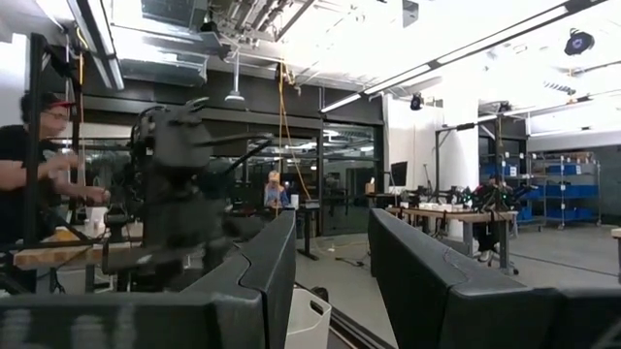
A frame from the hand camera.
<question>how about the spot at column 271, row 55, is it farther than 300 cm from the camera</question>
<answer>Yes</answer>
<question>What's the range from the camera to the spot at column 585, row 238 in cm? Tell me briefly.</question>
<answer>It's about 523 cm away.</answer>
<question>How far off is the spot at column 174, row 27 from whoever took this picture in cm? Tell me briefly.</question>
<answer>That's 345 cm.</answer>
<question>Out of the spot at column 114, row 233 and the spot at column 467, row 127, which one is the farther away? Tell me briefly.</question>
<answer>the spot at column 467, row 127</answer>
